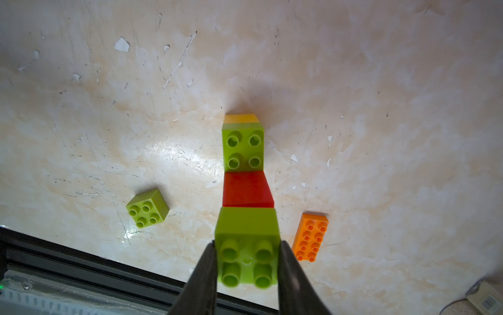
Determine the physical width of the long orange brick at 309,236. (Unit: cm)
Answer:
About 3.5 centimeters across.
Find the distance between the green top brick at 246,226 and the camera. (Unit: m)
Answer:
Estimated at 0.088 meters.
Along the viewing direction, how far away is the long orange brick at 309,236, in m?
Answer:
Somewhere near 0.223 meters.
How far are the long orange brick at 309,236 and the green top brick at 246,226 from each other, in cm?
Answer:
Best guess: 17.1 centimeters.
